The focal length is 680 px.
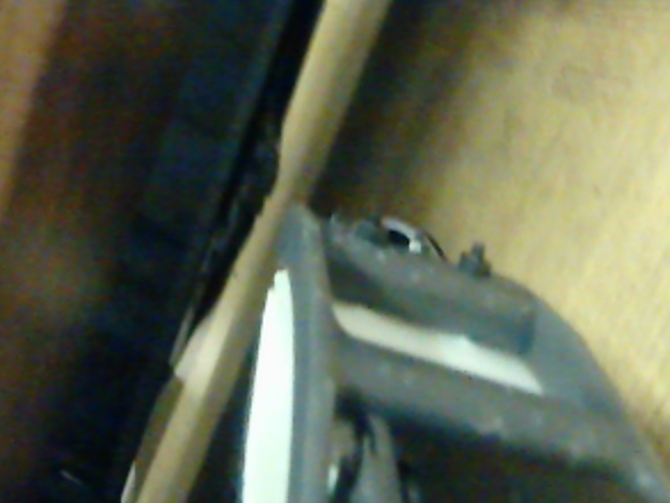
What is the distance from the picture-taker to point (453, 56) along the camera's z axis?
252mm

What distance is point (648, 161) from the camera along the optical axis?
142 mm

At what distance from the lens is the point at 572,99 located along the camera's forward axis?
0.560ft

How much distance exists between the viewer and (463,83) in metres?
0.236

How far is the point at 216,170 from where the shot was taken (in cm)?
56.8

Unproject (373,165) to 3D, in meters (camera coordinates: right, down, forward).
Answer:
(0.016, -0.037, 0.299)

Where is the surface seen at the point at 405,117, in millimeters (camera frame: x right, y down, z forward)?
(28, -53, 276)

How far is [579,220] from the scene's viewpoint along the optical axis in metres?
0.156

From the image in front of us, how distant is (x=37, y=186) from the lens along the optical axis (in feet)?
0.379

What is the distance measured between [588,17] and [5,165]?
0.146m

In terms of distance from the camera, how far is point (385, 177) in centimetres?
28.1

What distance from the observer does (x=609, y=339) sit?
0.462ft

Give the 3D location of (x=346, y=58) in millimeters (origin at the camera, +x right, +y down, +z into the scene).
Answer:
(6, -117, 410)
